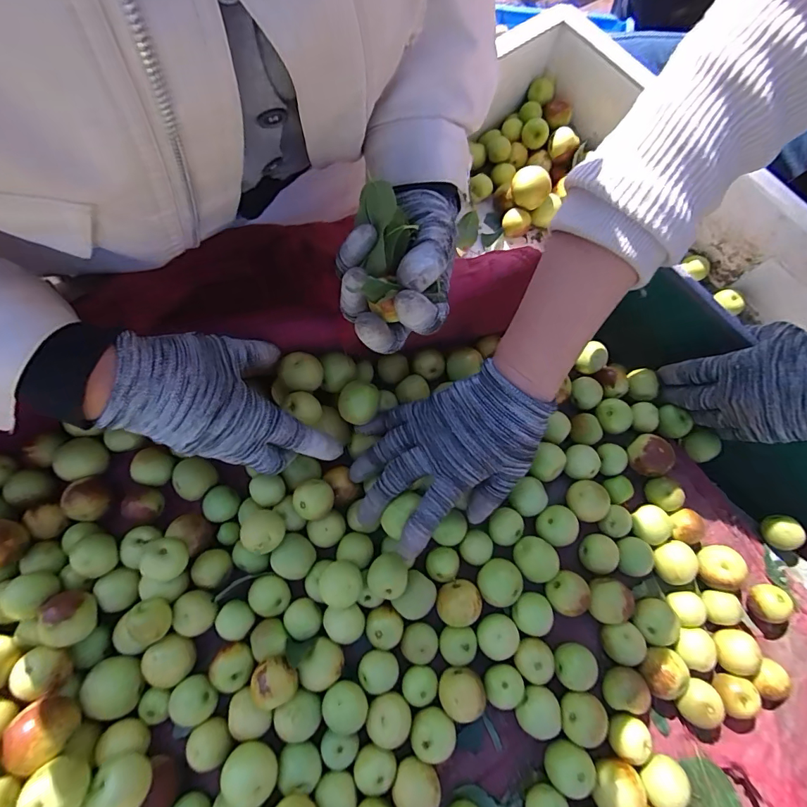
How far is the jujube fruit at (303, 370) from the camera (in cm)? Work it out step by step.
Endpoints: (277, 372), (323, 372)
Real size ≈ 3.8 cm
Size in the image = 323 − 277 = 46 px
Focal length ≈ 430 px
Distance from the camera = focal length × real size / size in the image = 430 × 3.8 / 46 = 35.5 cm
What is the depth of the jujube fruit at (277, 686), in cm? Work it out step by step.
Endpoints: (274, 656), (274, 709)
Real size ≈ 3.8 cm
Size in the image = 709 − 656 = 53 px
Distance from the camera = focal length × real size / size in the image = 430 × 3.8 / 53 = 30.8 cm
